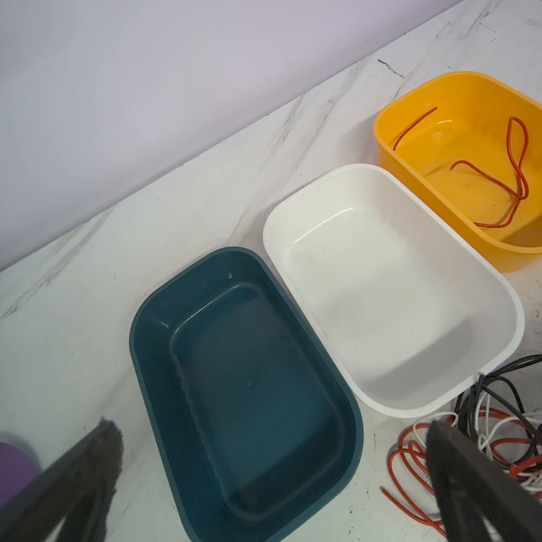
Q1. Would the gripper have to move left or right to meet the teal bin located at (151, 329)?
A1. left

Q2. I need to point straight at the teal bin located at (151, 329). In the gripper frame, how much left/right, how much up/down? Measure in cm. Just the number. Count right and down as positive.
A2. [-13.8, 12.6]

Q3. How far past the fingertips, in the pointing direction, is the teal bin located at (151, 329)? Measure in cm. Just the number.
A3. 22.0

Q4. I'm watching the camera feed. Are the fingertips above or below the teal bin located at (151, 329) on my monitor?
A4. below

